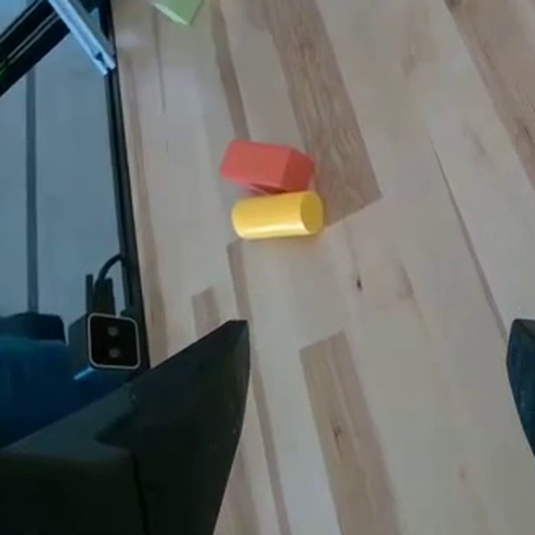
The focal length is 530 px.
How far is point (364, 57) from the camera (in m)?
0.390
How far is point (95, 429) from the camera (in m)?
0.063
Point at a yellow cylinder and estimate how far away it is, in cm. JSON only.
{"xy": [282, 216], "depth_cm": 36.1}
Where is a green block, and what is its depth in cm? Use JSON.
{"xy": [178, 0], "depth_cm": 50.5}
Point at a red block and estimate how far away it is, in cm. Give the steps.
Position in the image: (271, 168)
Endpoints: (223, 163), (312, 174)
Size in the image = sqrt((312 - 223)^2 + (174 - 163)^2) = 90 px
True size ≈ 6.9 cm
Distance from the camera = focal length * true size / size in the image = 530 * 6.9 / 90 = 40.6 cm
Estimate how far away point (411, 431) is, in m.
0.306
